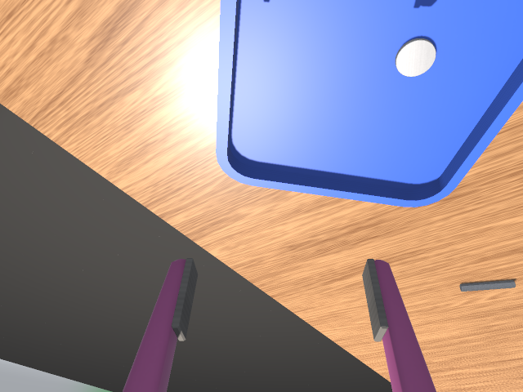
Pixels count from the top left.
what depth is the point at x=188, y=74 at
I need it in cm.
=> about 18.6 centimeters
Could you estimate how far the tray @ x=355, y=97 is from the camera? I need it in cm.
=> about 18.4 centimeters
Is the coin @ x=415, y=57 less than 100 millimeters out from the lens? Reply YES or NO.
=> NO
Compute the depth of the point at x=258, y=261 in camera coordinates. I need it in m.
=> about 0.316 meters
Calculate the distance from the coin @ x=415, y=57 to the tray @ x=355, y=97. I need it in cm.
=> about 3.4 centimeters
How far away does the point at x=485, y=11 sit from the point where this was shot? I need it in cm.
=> about 14.7 centimeters
